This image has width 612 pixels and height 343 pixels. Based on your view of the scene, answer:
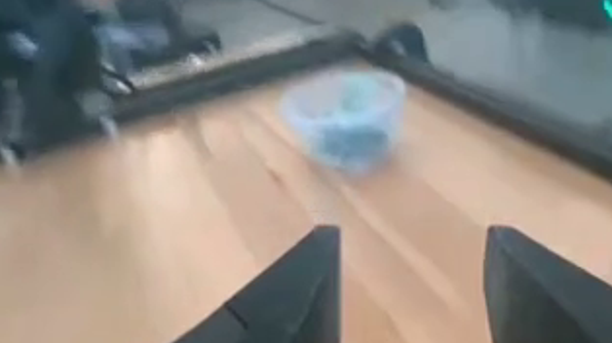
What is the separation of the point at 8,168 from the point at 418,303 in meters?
0.494

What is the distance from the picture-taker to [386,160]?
0.525m

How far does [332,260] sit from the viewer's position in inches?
3.62

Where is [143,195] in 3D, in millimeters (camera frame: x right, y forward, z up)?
(-137, 557, -20)

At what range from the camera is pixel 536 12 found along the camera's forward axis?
3390 millimetres

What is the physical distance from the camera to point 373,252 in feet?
1.351

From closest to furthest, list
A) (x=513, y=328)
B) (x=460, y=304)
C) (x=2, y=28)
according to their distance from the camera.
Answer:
(x=513, y=328)
(x=460, y=304)
(x=2, y=28)

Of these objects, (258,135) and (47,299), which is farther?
(258,135)

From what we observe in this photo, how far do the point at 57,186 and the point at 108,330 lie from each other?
257 mm

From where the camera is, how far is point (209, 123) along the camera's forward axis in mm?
688

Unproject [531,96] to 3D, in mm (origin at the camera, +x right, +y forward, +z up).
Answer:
(955, 2603, 318)

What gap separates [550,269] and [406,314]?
274mm

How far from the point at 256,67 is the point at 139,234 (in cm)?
34.7

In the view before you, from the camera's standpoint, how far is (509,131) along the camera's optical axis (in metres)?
0.529

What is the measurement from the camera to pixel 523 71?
2.866 m

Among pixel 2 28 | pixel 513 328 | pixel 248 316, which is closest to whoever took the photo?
pixel 248 316

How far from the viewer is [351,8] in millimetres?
3940

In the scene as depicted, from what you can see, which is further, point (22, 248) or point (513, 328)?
point (22, 248)

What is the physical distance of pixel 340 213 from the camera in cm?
46.4

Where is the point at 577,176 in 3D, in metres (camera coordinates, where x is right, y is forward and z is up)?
(0.197, 0.444, -0.004)

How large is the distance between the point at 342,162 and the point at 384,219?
96 mm

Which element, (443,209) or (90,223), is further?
(90,223)

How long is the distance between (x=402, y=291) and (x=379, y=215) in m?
0.091
